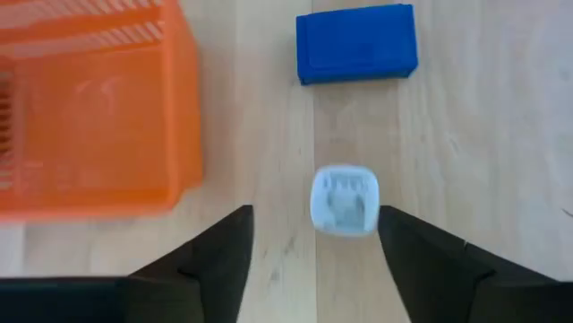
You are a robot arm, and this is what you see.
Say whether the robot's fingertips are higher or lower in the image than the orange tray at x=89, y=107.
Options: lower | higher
lower
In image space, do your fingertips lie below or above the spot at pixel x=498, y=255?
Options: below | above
above
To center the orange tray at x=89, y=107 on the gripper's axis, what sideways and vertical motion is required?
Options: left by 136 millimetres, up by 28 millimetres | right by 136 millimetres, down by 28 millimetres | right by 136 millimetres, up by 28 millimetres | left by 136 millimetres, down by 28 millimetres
left by 136 millimetres, up by 28 millimetres
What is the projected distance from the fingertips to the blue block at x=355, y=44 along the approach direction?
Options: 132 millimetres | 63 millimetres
63 millimetres
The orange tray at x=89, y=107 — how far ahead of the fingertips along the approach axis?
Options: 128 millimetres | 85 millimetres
85 millimetres
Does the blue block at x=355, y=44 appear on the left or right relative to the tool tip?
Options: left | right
right
